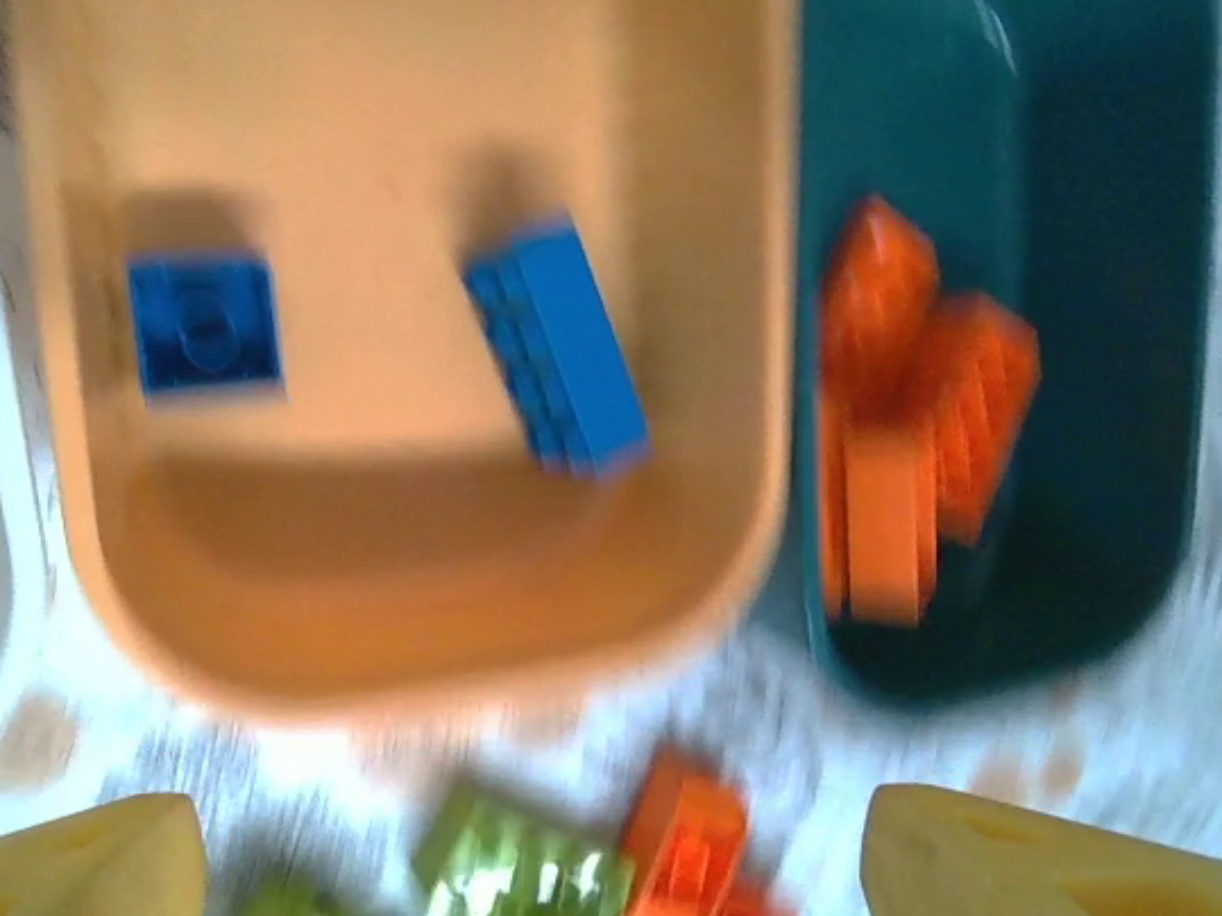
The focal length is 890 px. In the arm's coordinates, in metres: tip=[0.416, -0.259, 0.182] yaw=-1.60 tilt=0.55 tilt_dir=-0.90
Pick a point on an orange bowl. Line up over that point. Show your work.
Orange bowl: at (397, 640)
Going straight down, the gripper lands at: (281, 577)
Offset right in the image ≈ 0.023 m
Offset up in the image ≈ -0.013 m
Image right, in the arm's axes = (cos(yaw), sin(yaw)) = (cos(-1.60), sin(-1.60)) = (-0.029, -1.000)
Image up, in the arm's axes = (-sin(yaw), cos(yaw)) = (1.000, -0.029)
Move = offset right × image right + offset up × image up = 0.023 × (-0.029, -1.000) + (-0.013) × (1.000, -0.029) = (-0.014, -0.023) m
New position = tip + move = (0.416, -0.259) + (-0.014, -0.023) = (0.402, -0.282) m
Distance to move = √((-0.014)² + (-0.023)²) = 0.027 m
Lined up already (within 0.02 m)? 0.027 ≥ 0.02, so no
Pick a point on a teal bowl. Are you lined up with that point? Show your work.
Teal bowl: at (1123, 300)
Going straight down, the gripper lands at: (281, 577)
Offset right in the image ≈ 0.280 m
Offset up in the image ≈ 0.077 m
Image right, in the arm's axes = (cos(yaw), sin(yaw)) = (cos(-1.60), sin(-1.60)) = (-0.029, -1.000)
Image up, in the arm's axes = (-sin(yaw), cos(yaw)) = (1.000, -0.029)
Move = offset right × image right + offset up × image up = 0.280 × (-0.029, -1.000) + 0.077 × (1.000, -0.029) = (0.069, -0.282) m
New position = tip + move = (0.416, -0.259) + (0.069, -0.282) = (0.485, -0.541) m
Distance to move = √(0.069² + (-0.282)²) = 0.290 m
Lined up (within 0.02 m)? 0.290 ≥ 0.02, so no
